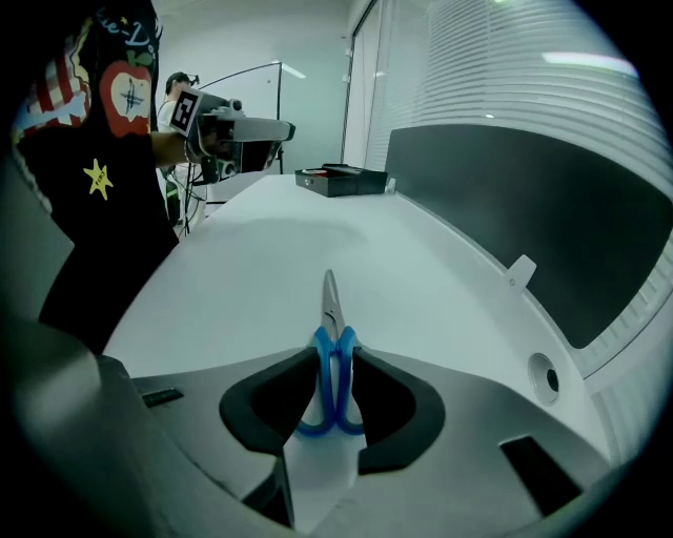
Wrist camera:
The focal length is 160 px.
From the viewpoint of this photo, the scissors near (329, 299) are 16 centimetres away.
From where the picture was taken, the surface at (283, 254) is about 22 centimetres away.
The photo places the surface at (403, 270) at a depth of 21 centimetres.
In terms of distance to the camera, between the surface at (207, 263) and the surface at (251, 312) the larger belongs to the surface at (207, 263).
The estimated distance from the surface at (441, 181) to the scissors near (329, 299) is 44 centimetres.
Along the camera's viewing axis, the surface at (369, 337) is 13 centimetres out.
